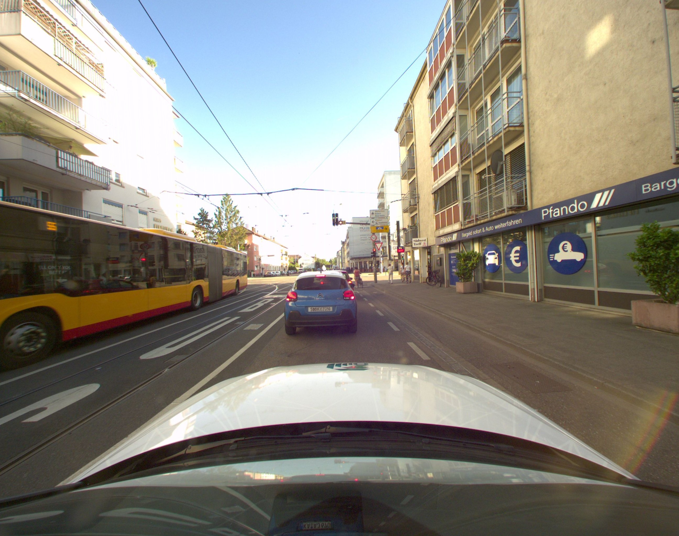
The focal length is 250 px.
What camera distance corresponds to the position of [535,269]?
8.16 m

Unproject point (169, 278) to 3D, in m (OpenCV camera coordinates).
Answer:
(-6.90, 0.47, 10.06)

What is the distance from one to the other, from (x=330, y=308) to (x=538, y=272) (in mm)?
7000

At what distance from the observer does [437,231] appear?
14294mm

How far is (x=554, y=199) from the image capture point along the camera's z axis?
24.4 feet

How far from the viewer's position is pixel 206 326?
697 cm

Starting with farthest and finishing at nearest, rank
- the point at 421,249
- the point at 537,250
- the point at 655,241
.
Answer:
the point at 421,249
the point at 537,250
the point at 655,241

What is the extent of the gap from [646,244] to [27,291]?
11.2 m

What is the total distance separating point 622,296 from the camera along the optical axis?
231 inches

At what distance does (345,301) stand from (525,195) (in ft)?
24.2

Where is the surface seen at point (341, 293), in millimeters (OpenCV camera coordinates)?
(-68, 610, 5795)

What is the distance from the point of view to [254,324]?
23.3 ft

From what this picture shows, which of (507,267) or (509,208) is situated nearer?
(509,208)

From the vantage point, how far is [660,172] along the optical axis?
468 cm

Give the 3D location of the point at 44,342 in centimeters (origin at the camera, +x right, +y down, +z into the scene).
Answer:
(-542, 136, 459)

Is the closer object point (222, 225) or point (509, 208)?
point (509, 208)

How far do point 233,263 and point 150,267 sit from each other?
8.48m

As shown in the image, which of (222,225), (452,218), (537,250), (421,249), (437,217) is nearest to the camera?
(537,250)

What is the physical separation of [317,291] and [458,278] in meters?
8.51

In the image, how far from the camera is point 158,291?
791cm

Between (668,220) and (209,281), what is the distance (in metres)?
14.2

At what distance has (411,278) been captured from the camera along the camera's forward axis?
19460mm

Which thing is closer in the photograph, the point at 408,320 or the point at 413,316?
the point at 408,320
